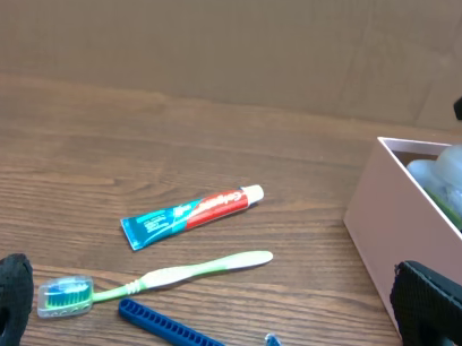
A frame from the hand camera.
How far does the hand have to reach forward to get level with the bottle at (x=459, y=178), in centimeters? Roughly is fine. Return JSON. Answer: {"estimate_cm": 16}
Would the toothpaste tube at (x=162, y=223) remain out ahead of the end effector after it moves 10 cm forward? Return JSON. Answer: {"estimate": true}
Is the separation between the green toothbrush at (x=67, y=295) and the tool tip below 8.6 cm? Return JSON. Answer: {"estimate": false}
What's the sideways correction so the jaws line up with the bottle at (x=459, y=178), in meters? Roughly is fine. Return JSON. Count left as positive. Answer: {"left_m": -0.18}
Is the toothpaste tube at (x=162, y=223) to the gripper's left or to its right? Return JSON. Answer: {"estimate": "left"}
